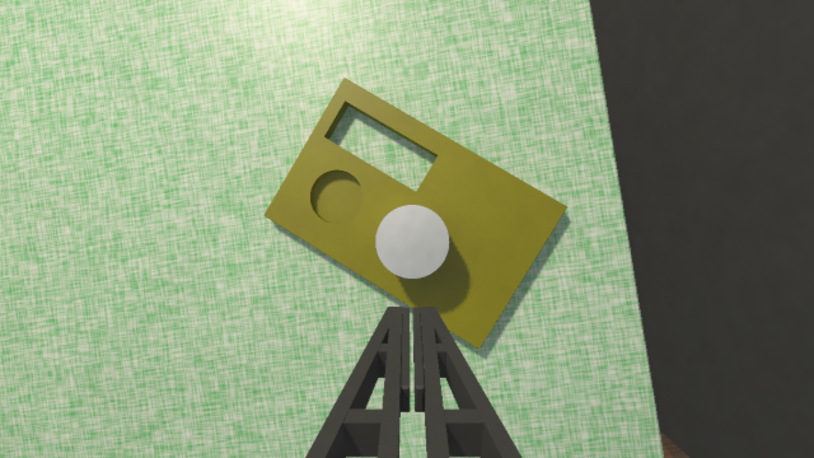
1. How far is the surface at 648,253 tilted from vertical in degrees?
0
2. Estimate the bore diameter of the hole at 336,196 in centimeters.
4.3
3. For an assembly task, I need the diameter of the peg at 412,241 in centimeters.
5.1
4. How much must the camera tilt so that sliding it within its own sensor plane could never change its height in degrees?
5
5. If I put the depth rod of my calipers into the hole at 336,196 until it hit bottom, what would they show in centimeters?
0.8
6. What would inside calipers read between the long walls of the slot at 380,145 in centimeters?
3.3
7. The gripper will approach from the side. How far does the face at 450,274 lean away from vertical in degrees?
90
